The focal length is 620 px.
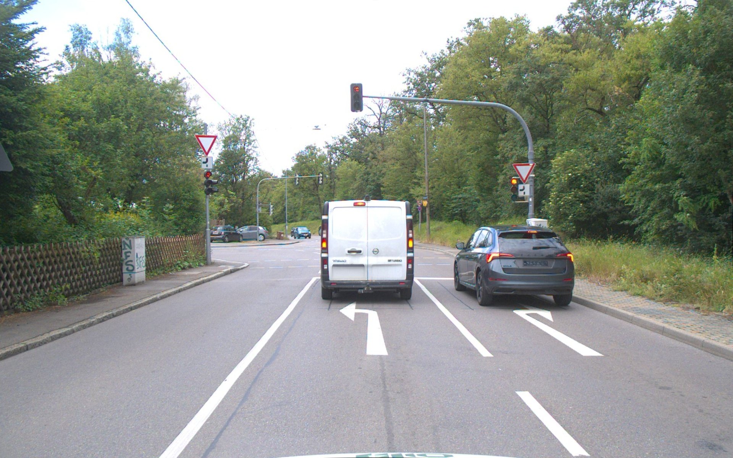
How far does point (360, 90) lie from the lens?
22.7 metres

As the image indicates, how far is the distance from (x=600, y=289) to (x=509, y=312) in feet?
11.7

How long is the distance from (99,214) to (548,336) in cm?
1326

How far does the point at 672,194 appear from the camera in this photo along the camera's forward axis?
19115 mm

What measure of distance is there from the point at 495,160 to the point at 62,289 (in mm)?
31377

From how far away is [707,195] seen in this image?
18.6 metres

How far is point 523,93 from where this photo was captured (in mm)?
30234

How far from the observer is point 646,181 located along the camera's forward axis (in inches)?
817

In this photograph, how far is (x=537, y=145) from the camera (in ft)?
98.0

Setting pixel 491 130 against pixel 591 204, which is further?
pixel 491 130

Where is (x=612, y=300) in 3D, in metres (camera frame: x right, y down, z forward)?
(4.40, 1.32, 11.27)

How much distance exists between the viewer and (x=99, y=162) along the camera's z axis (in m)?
13.5

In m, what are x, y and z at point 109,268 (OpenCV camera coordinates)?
(-5.95, 0.94, 13.94)

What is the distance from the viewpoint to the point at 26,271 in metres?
10.5

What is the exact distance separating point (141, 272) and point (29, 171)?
5736mm

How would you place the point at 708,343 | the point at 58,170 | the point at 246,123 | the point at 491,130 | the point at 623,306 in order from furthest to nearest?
the point at 246,123 > the point at 491,130 > the point at 58,170 > the point at 623,306 > the point at 708,343

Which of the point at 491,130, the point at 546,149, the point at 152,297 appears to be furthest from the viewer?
the point at 491,130

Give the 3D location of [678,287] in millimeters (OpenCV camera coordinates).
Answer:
(5637, 1085, 11355)

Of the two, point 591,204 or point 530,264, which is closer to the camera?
point 530,264

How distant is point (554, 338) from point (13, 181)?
8.48 m

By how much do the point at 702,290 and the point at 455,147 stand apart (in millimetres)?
38686

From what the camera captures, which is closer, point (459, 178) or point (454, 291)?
point (454, 291)

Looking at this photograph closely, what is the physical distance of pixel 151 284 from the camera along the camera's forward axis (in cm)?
1537
